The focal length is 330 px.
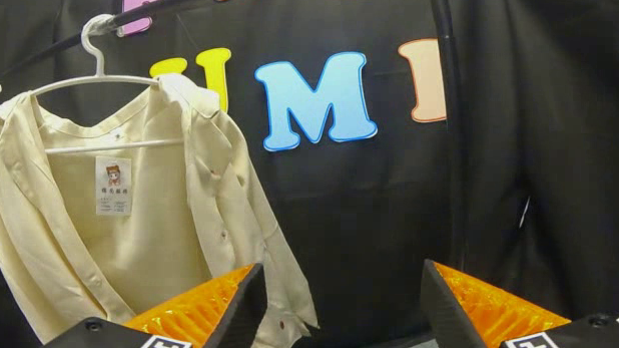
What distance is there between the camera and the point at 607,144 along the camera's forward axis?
53.4cm

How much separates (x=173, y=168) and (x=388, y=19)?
84.7cm

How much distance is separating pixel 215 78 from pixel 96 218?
27.95 inches

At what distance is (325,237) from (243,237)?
64.5 centimetres

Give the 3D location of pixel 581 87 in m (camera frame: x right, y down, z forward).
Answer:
(0.728, -0.236, 0.595)

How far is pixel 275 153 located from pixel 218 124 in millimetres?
578

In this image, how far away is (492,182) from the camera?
96.5 cm

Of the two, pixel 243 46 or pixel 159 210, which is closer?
pixel 159 210

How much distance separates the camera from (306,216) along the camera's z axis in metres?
0.998

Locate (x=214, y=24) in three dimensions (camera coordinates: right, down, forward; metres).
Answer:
(-0.325, -0.539, 0.906)

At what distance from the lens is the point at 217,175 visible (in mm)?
369

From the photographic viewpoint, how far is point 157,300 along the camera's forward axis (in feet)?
1.274

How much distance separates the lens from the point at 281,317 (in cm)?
41.9

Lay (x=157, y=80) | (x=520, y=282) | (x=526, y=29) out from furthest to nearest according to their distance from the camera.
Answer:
1. (x=520, y=282)
2. (x=526, y=29)
3. (x=157, y=80)

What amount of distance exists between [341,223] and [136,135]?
0.743 metres

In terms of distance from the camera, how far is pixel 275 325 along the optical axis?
1.310ft

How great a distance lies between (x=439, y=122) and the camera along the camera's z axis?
0.927 metres

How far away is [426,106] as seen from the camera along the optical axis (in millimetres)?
917

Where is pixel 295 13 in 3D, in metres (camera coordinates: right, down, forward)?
(-0.054, -0.567, 0.887)

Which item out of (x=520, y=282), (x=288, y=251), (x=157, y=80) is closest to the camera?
(x=157, y=80)

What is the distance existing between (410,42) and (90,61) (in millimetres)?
1196

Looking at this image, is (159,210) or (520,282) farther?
(520,282)

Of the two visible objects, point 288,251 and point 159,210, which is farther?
point 288,251
